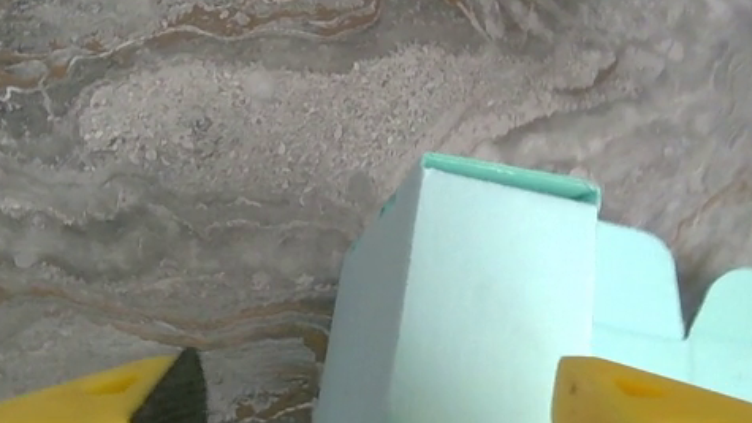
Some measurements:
Q: Should the TCP slide left or right to align with the box at (485, 331)?
A: Should be right.
Q: After a 4 cm push forward along its pointing axis, is the end effector still shy of the box at (485, 331)?
A: No
